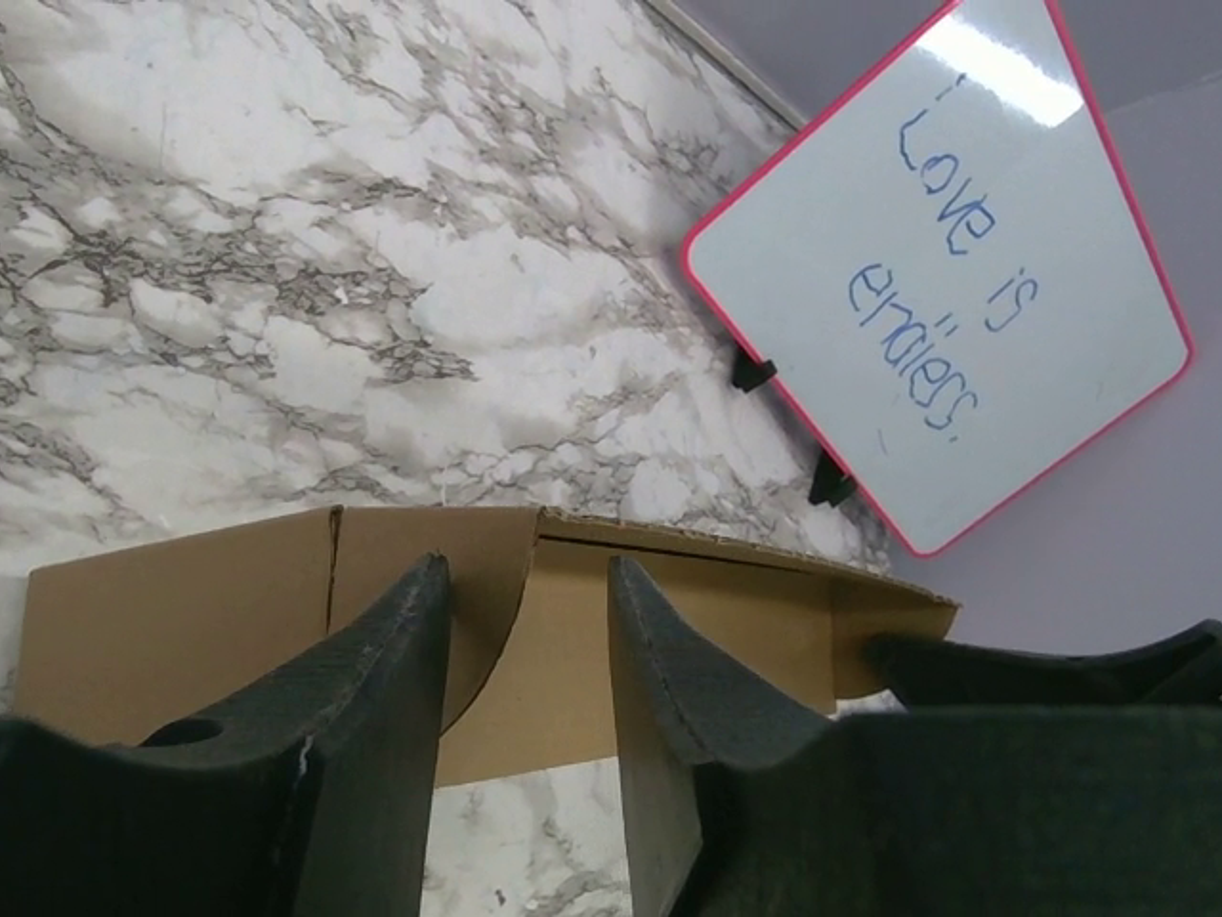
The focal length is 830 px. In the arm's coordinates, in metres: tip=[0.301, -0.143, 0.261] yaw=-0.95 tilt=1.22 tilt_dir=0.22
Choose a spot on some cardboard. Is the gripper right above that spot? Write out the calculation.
Cardboard: at (199, 631)
Where the gripper would land: (511, 573)
Offset right in the image ≈ -0.010 m
Offset up in the image ≈ -0.011 m
Image right, in the arm's axes = (cos(yaw), sin(yaw)) = (cos(-0.95), sin(-0.95)) = (0.582, -0.813)
Image up, in the arm's axes = (-sin(yaw), cos(yaw)) = (0.813, 0.582)
Move = offset right × image right + offset up × image up = -0.010 × (0.582, -0.813) + (-0.011) × (0.813, 0.582) = (-0.015, 0.002) m
Goal = tip + move = (0.301, -0.143) + (-0.015, 0.002) = (0.286, -0.141) m
Length of the move = √((-0.015)² + 0.002²) = 0.015 m
Lined up (within 0.02 m)? 0.015 < 0.02, so yes
